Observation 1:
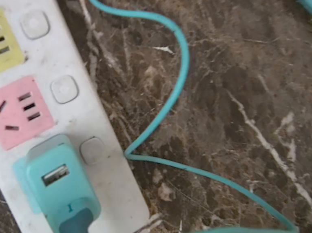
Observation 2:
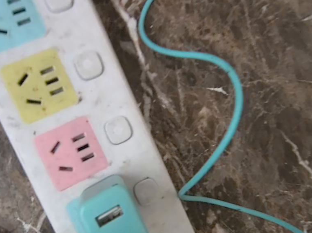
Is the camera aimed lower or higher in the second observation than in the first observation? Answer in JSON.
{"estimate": "higher"}

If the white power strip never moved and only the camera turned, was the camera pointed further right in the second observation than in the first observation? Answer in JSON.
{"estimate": "no"}

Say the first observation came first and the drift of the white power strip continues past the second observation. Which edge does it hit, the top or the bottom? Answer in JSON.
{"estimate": "the bottom"}

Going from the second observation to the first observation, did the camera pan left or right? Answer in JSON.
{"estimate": "right"}

